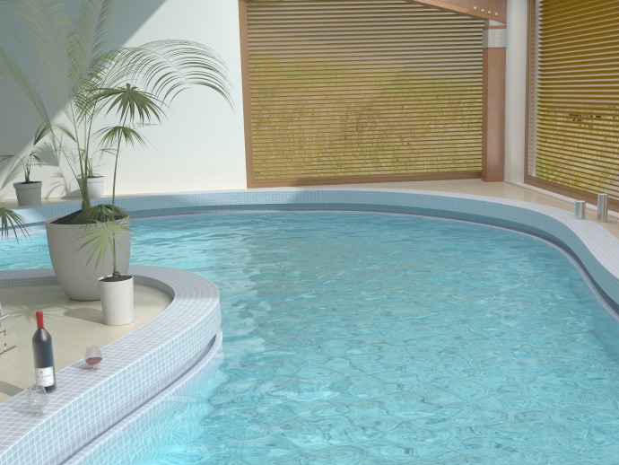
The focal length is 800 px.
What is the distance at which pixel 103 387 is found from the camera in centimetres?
436

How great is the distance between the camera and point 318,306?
22.9ft

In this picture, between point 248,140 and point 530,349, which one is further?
point 248,140

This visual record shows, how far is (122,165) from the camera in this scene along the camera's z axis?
513 inches

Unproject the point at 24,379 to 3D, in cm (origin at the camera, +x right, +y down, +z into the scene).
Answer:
(-167, 86, 466)

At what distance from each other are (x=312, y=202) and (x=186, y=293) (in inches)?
249

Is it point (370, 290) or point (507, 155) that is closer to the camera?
point (370, 290)

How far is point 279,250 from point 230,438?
206 inches

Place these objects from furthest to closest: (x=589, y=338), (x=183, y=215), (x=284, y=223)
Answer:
(x=183, y=215)
(x=284, y=223)
(x=589, y=338)

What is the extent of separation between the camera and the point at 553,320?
6.32 meters

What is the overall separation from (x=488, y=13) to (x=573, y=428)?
9764mm

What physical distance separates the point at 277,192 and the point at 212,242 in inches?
101

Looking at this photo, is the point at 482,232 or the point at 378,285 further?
the point at 482,232

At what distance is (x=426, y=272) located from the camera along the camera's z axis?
8.12 metres

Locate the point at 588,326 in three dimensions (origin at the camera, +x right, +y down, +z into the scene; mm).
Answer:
(2163, 728, 6152)

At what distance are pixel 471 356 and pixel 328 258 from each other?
11.8ft

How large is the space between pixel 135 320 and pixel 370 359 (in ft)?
5.72

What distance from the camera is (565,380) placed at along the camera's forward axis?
5.05 metres

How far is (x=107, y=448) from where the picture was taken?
4.29 meters

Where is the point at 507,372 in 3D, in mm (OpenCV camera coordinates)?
(1302, 924, 5214)

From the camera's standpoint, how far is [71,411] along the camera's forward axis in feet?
13.4

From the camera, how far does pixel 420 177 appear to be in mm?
13687

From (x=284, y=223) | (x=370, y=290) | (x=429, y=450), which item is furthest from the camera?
(x=284, y=223)
